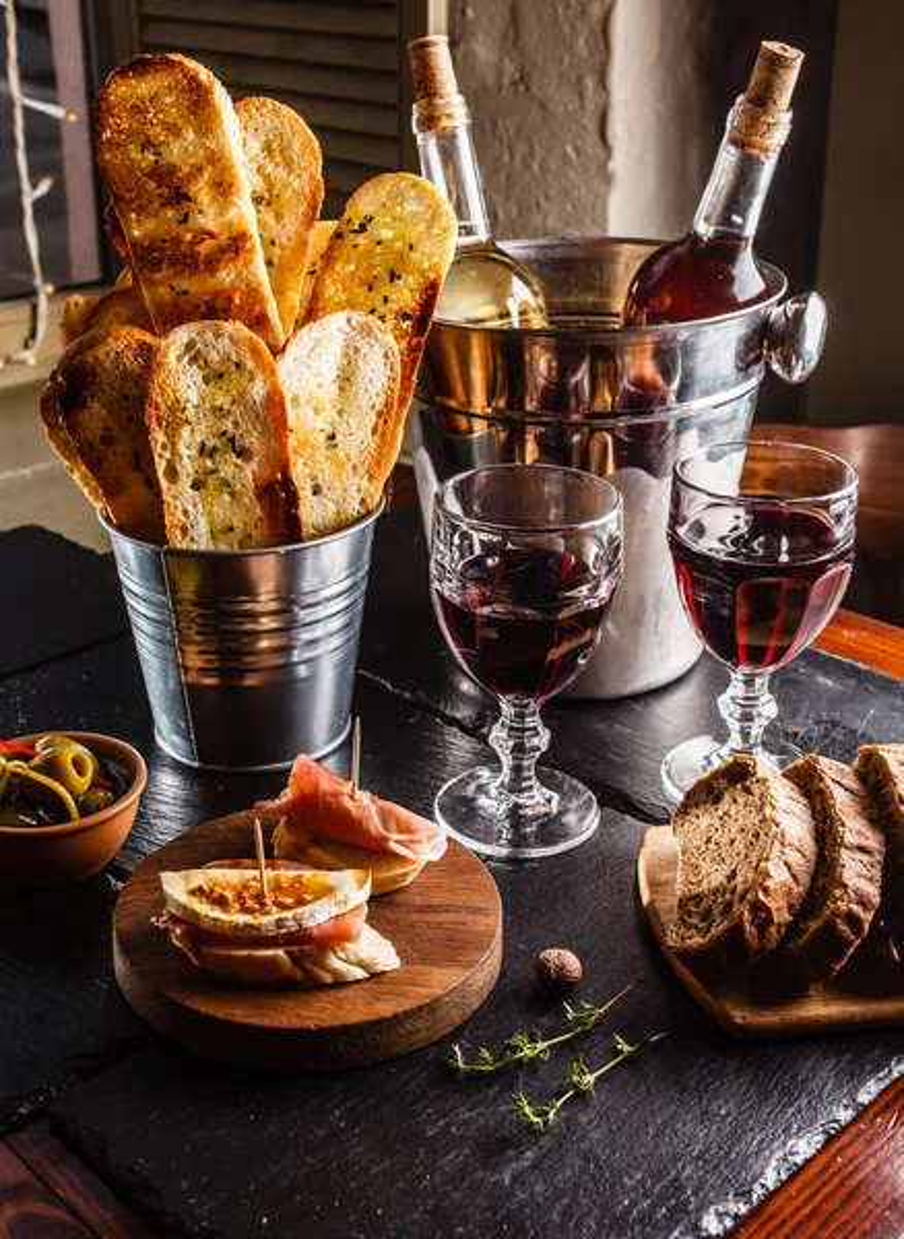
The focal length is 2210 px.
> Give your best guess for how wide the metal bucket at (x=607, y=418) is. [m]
0.210 metres
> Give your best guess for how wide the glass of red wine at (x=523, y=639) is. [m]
0.067 metres
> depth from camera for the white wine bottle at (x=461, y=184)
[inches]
41.0 inches
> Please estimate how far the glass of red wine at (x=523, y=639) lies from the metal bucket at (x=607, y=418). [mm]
137 millimetres
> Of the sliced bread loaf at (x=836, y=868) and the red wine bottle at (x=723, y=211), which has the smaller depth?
the sliced bread loaf
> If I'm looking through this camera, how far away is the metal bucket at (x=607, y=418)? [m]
1.006 metres
